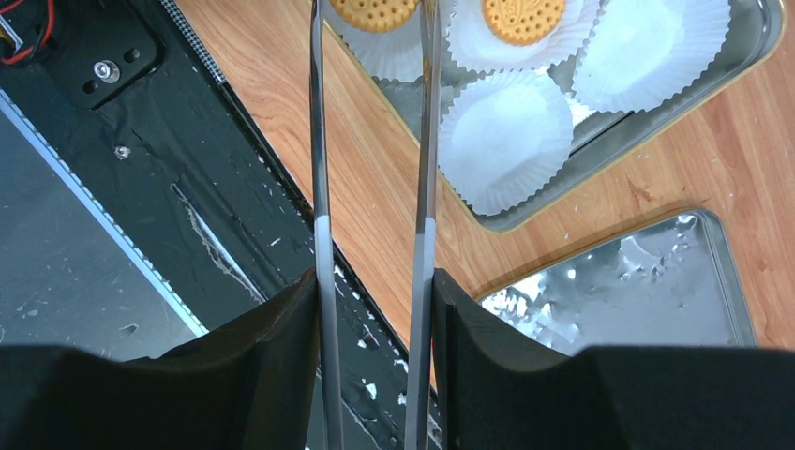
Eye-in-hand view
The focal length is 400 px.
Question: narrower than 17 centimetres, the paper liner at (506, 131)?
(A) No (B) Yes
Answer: (B)

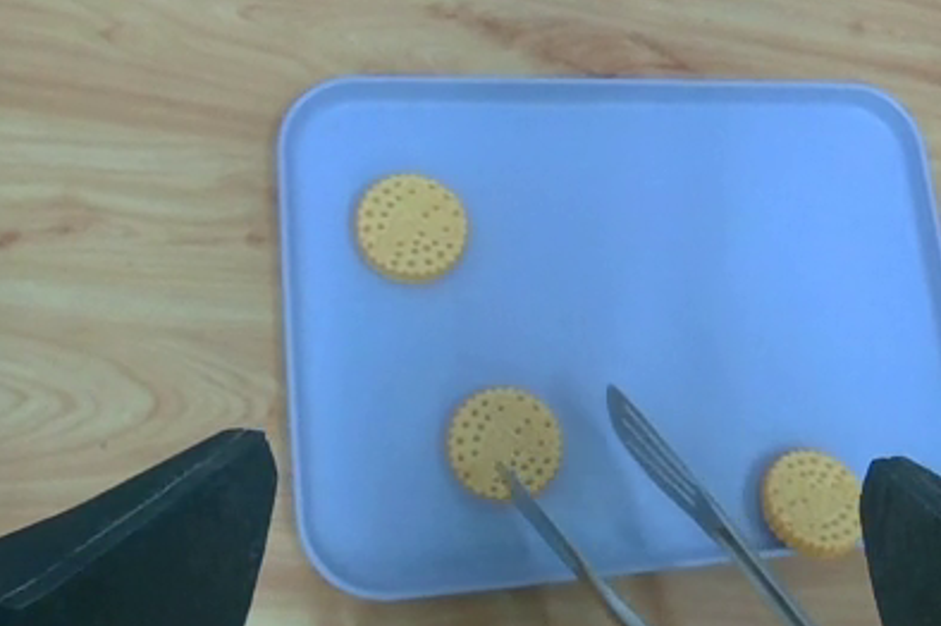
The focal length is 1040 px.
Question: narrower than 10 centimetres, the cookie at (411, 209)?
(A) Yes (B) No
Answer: (A)

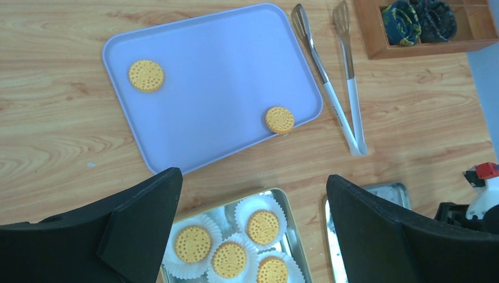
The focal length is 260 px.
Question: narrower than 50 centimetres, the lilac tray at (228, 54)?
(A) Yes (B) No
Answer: (A)

